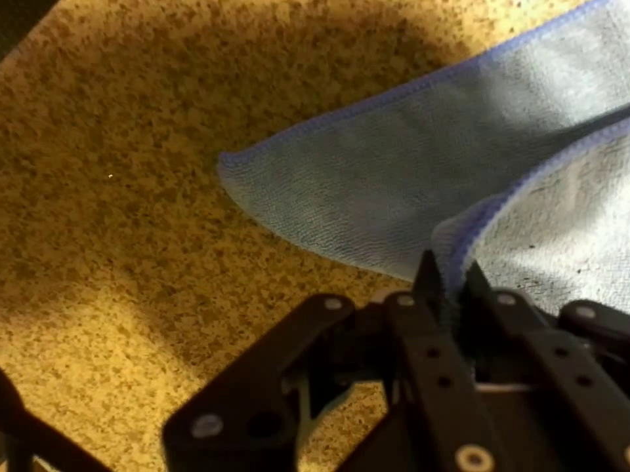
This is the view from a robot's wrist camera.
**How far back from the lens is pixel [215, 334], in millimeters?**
307 mm.

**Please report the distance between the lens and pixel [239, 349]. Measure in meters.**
0.307 m.

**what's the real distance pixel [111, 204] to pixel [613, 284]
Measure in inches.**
10.4 in.

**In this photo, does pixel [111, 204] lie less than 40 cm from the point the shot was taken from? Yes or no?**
Yes.

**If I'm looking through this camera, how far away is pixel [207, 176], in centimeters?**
26.9 cm.

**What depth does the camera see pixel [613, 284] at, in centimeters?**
19.4 cm.

